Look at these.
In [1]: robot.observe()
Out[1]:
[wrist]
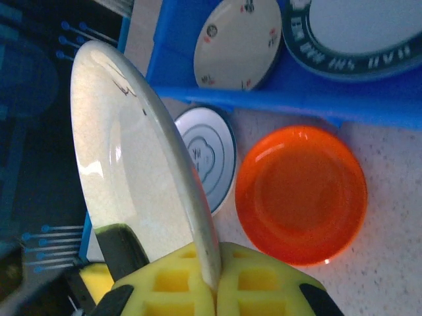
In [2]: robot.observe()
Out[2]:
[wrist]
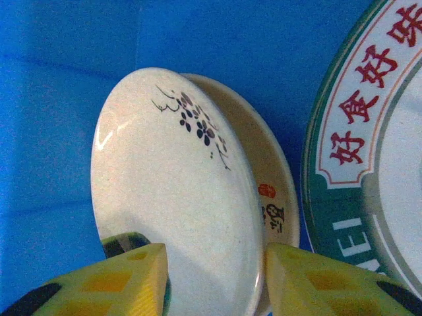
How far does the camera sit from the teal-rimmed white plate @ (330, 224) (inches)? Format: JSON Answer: {"estimate_in": 4.0}
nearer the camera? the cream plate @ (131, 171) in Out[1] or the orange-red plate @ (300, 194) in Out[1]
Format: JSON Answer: {"estimate": "cream plate"}
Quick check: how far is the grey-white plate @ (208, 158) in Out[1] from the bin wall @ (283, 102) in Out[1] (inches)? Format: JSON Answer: {"estimate_in": 8.0}
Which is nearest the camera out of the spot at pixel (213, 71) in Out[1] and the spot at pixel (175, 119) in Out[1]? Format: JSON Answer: {"estimate": "spot at pixel (213, 71) in Out[1]"}
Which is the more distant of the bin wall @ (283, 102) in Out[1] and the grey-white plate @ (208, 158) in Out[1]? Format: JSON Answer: {"estimate": "grey-white plate"}
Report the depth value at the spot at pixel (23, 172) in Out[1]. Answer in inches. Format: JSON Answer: {"estimate_in": 24.5}
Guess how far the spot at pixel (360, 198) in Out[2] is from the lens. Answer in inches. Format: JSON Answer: {"estimate_in": 4.0}
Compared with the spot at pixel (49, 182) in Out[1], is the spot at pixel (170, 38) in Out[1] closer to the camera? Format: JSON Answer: {"estimate": true}
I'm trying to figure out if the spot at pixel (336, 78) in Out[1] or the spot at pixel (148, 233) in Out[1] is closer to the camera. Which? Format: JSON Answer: {"estimate": "spot at pixel (148, 233) in Out[1]"}
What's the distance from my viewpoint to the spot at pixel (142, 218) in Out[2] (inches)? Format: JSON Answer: {"estimate_in": 6.9}
